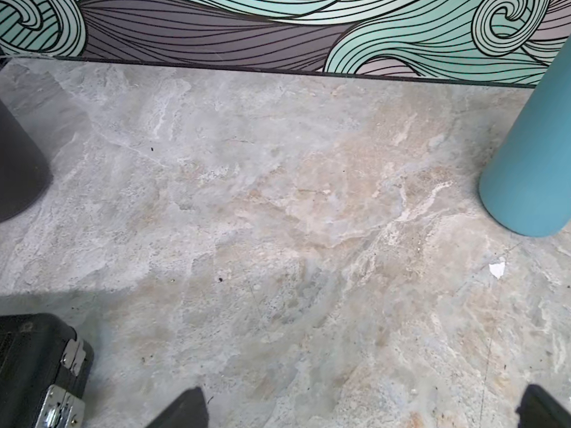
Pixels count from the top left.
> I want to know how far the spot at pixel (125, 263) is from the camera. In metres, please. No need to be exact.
0.34 metres.
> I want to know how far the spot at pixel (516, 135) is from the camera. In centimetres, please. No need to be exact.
That's 29 centimetres.
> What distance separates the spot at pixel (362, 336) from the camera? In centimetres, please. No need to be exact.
Approximately 29 centimetres.
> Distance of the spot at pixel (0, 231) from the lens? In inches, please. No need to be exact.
The spot at pixel (0, 231) sits about 15 inches away.
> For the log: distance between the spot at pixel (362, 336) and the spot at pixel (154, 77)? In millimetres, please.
Around 422 millimetres, point to point.
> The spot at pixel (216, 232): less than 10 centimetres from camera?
nope
